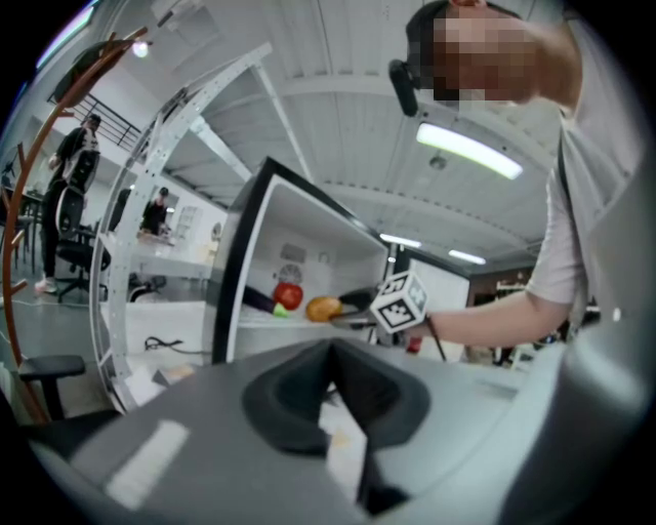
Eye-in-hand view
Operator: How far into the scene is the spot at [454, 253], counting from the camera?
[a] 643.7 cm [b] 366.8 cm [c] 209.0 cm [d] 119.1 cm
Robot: [b] 366.8 cm
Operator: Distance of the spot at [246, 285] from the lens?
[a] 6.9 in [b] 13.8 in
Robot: [b] 13.8 in
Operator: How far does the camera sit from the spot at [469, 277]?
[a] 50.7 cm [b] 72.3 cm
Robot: [a] 50.7 cm
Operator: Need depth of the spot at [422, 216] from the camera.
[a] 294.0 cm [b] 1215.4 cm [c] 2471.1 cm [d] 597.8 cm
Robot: [a] 294.0 cm
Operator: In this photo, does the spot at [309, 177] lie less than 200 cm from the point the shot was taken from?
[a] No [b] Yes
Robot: [b] Yes
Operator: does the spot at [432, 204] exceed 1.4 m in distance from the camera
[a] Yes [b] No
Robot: [a] Yes
